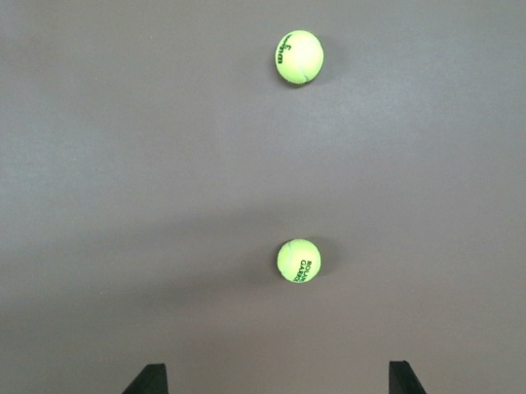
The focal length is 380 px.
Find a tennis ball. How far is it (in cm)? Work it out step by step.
Pixel: (299, 50)
Edge pixels: (275, 57), (322, 57)
Size in pixels = 322 - 275 = 47 px
True size ≈ 6.6 cm
Distance from the camera = focal length · true size / size in pixels = 380 · 6.6 / 47 = 53.4 cm
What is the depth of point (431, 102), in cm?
57.8
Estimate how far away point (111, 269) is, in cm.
63.5
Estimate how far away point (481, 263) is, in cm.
63.3
